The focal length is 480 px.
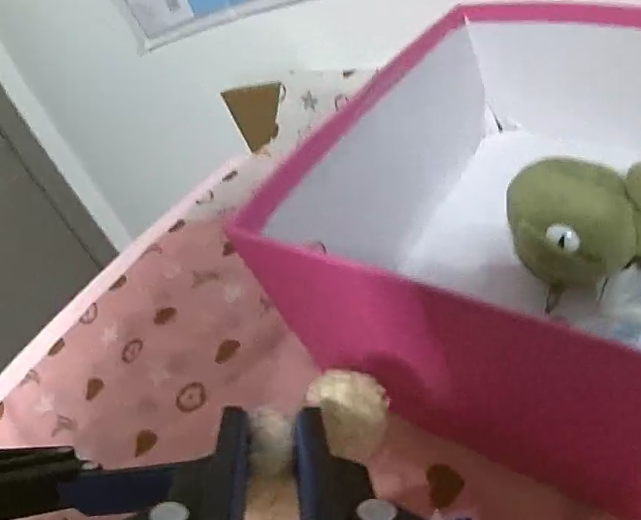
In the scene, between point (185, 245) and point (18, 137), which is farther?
point (18, 137)

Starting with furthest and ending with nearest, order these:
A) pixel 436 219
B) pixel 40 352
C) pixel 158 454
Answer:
pixel 40 352 > pixel 436 219 > pixel 158 454

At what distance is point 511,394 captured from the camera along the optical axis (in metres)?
0.136

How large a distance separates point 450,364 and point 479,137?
0.246 m

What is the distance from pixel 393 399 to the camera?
207 mm

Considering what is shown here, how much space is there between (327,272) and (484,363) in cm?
5.8

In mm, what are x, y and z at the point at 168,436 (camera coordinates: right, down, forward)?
(-90, 105, 260)

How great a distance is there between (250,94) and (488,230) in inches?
14.43

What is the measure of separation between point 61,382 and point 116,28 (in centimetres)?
58.2

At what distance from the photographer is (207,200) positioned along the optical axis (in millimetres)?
451

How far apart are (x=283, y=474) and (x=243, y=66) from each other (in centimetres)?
52.6

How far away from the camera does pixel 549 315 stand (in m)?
0.220

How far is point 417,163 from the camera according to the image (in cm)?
28.1

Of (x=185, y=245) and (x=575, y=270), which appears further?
(x=185, y=245)

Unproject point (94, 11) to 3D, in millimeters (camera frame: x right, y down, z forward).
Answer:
(-356, -422, 645)

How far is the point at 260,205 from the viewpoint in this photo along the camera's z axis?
0.649 ft

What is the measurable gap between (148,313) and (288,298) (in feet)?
0.669

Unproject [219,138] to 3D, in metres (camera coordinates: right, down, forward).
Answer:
(-0.150, -0.187, 0.698)

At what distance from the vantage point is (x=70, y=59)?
0.819 m

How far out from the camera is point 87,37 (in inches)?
28.25

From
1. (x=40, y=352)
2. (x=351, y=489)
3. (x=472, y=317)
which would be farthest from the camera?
(x=40, y=352)

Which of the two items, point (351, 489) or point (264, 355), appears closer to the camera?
point (351, 489)

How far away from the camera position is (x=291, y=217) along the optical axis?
0.211 metres
